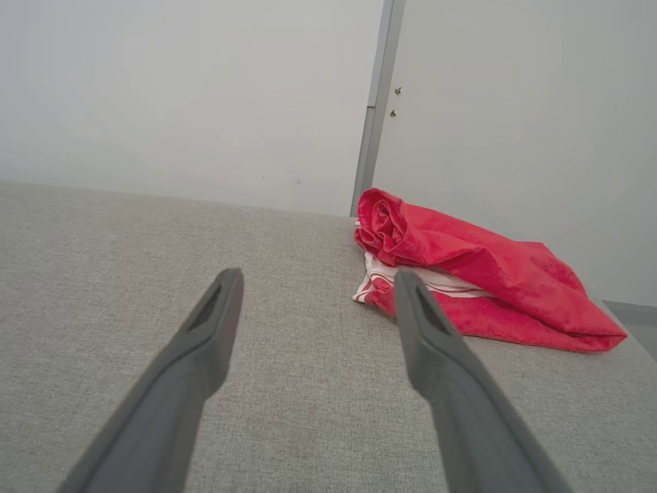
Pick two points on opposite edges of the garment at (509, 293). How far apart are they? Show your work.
Physical span ≈ 23.1 cm
Opposite edges: (356, 242), (624, 331)
Apparent span = √((624 - 356)² + (331 - 242)²) = 282 px
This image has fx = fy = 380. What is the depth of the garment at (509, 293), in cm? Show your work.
Depth = focal length · physical span / apparent span = 380 · 23.1 / 282 = 31.1 cm
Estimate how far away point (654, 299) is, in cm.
82.3
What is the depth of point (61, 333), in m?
0.247
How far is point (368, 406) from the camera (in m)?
0.229
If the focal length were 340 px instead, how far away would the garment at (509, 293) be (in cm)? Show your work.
Depth = focal length · physical span / apparent span = 340 · 23.1 / 282 = 27.9 cm
